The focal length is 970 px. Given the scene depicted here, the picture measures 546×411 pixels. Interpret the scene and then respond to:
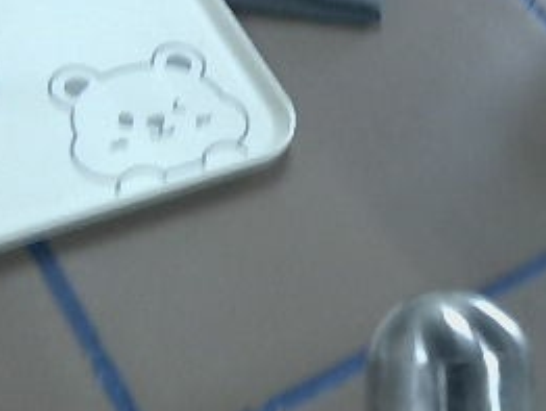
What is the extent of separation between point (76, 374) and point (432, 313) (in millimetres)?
362

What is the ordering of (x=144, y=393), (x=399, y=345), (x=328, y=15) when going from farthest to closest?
(x=328, y=15) > (x=144, y=393) > (x=399, y=345)

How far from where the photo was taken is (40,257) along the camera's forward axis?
0.492m

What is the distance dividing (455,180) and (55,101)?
23.6cm

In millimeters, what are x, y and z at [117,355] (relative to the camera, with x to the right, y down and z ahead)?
(-71, 70, 469)

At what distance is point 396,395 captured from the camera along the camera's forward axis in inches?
4.66

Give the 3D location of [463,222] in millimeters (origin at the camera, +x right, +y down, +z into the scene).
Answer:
(112, 10, 562)

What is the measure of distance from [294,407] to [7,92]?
23.4 cm

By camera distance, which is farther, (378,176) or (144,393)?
(378,176)

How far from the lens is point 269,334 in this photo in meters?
0.492

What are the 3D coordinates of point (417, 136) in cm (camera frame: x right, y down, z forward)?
(9.0, -4.3, 59.7)

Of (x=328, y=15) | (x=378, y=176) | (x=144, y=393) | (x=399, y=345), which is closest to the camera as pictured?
(x=399, y=345)

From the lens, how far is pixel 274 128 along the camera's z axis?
0.569 meters

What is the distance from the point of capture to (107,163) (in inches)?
20.95

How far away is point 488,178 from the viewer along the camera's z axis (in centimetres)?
58.8

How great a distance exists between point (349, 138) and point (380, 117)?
30 millimetres

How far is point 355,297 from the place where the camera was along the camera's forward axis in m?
0.516

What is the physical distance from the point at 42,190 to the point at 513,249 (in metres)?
0.263

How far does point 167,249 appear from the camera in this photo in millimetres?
510

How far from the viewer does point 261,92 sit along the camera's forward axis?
58.4cm

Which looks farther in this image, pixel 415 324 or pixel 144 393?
pixel 144 393

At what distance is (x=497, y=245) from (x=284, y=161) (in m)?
0.133
